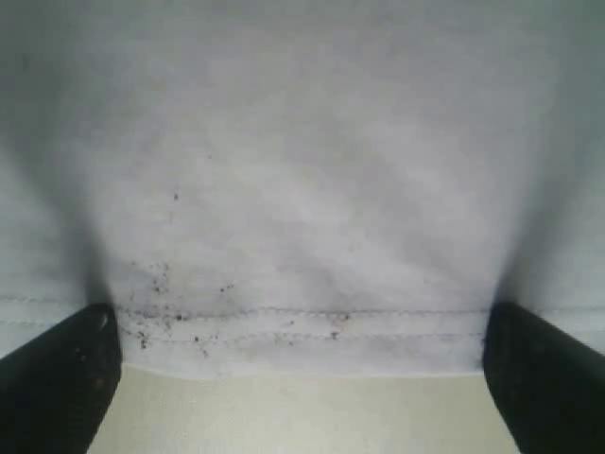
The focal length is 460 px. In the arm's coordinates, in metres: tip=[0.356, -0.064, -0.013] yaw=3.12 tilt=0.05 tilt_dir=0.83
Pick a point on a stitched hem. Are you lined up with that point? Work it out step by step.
Stitched hem: pixel (311, 327)
Going straight down, the gripper lands at: (306, 338)
Gap right in the image ≈ 0.001 m
Gap up in the image ≈ 0.003 m
Image right, in the arm's axes = (cos(yaw), sin(yaw)) = (cos(3.12), sin(3.12)) = (-1.000, 0.022)
Image up, in the arm's axes = (-sin(yaw), cos(yaw)) = (-0.022, -1.000)
Move = gap right × image right + gap up × image up = 0.001 × (-1.000, 0.022) + 0.003 × (-0.022, -1.000) = (-0.001, -0.003) m
Goal = tip + move = (0.356, -0.064) + (-0.001, -0.003) = (0.355, -0.067) m
Distance to move = √((-0.001)² + (-0.003)²) = 0.003 m
Lined up (within 0.02 m)? 0.003 < 0.02, so yes
